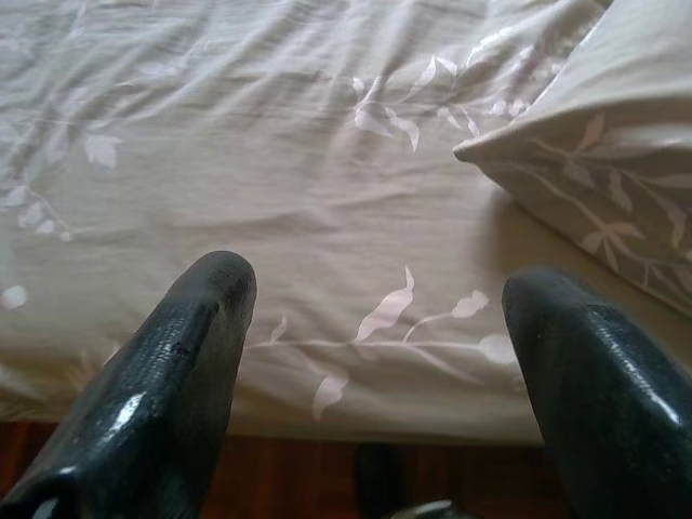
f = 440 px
- Depth reading at the spot at [216, 424]? A rough figure will do.
- roughly 0.08 meters
- Depth reading at the spot at [14, 328]? A rough figure will do.
- roughly 0.36 meters
- Depth reading at the spot at [358, 43]? A rough figure will do.
- roughly 0.43 meters
